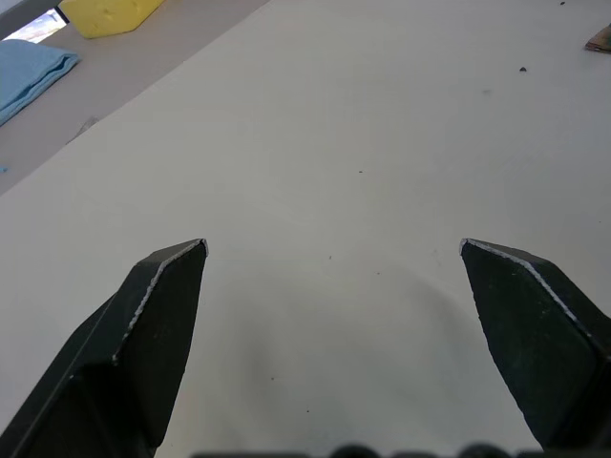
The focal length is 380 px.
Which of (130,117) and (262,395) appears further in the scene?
(130,117)

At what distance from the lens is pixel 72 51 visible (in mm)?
459

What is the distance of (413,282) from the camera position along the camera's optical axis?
0.153 m

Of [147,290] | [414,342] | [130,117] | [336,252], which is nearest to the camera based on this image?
[147,290]

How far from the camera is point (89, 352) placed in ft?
0.189

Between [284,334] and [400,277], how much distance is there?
2.10 inches

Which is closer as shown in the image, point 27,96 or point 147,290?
point 147,290

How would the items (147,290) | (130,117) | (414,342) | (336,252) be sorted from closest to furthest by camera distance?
(147,290)
(414,342)
(336,252)
(130,117)

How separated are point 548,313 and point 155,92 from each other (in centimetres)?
37.7

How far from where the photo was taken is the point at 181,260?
0.082 meters

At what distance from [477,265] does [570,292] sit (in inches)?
1.06

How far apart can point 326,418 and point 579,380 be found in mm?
90

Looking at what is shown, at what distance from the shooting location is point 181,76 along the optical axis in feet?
1.182

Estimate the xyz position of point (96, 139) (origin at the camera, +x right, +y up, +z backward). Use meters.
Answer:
(-0.190, 0.079, -0.340)

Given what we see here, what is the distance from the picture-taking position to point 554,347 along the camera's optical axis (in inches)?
2.58

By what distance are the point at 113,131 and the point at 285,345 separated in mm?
287

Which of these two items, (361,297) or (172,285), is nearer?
(172,285)

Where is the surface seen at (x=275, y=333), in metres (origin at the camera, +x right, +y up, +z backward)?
(-0.012, -0.043, -0.152)

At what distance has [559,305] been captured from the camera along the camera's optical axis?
65mm

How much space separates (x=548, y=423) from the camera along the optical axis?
67mm

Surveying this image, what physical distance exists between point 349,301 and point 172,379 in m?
0.093

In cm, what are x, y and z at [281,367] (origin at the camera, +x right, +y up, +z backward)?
(-1.0, -5.4, -14.4)

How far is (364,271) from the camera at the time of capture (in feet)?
0.539
